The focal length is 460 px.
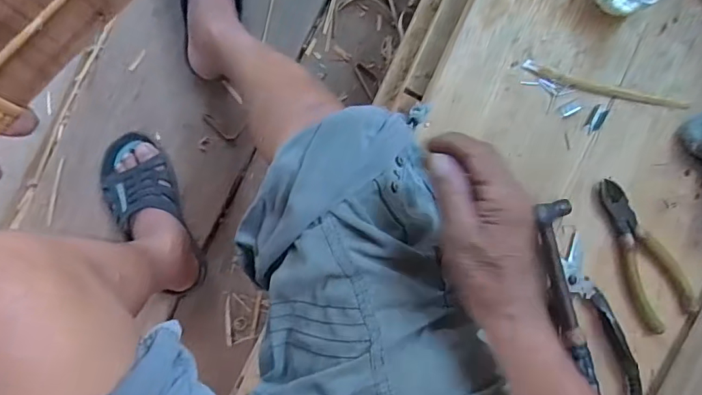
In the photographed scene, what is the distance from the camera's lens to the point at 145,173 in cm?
69.2

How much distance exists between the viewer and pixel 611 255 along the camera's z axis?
1.487ft

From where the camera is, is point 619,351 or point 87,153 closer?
point 619,351

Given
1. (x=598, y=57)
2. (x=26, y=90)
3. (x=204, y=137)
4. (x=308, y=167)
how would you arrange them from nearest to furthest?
(x=26, y=90) < (x=308, y=167) < (x=598, y=57) < (x=204, y=137)

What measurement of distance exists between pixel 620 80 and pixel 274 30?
19.65 inches

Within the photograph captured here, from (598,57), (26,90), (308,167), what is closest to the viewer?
(26,90)

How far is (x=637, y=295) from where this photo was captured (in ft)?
1.51

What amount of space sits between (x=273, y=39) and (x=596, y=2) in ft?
1.52

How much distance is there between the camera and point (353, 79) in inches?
29.82

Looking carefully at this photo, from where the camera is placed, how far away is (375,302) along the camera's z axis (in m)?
0.35

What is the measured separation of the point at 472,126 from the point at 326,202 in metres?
0.18

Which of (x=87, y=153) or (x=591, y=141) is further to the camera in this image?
(x=87, y=153)

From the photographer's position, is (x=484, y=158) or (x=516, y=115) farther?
(x=516, y=115)

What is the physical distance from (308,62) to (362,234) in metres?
0.48

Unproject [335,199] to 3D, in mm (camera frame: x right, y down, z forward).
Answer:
(-11, 2, 352)

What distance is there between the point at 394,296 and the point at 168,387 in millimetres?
178

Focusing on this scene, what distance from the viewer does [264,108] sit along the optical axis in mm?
479

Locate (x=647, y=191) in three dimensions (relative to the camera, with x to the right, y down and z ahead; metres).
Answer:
(0.304, -0.006, 0.455)

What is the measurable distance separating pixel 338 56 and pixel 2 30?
57.5cm

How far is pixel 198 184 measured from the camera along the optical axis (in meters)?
0.74

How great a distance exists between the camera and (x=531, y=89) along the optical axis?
17.51 inches

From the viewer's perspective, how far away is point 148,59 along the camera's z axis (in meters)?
0.72

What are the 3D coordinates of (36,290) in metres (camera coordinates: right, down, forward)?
(-0.191, 0.057, 0.291)
